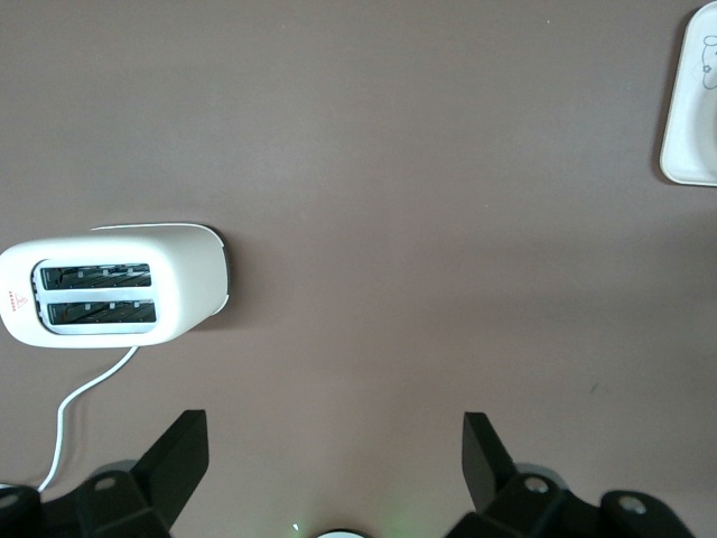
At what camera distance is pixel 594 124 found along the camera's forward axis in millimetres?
575

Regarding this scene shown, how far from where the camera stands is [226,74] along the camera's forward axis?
1.925 feet

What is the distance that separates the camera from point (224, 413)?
0.68 metres

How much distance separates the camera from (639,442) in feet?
2.14

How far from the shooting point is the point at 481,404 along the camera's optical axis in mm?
654

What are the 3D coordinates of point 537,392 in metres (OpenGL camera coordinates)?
(0.262, -0.178, -0.646)

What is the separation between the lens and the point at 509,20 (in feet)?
1.83

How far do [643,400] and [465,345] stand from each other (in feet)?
0.92

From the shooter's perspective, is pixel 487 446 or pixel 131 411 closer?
pixel 487 446

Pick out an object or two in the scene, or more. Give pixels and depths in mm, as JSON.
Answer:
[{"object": "tray", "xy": [695, 111], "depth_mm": 559}]

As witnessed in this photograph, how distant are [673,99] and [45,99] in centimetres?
85.2

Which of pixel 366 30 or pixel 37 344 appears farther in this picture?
pixel 366 30

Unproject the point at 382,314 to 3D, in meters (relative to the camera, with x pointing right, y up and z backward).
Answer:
(0.030, -0.059, -0.637)

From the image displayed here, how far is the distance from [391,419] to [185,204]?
443mm

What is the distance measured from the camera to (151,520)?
0.289 ft

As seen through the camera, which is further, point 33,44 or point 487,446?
point 33,44

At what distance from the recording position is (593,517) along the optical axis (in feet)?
0.33

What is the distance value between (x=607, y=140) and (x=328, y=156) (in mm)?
377
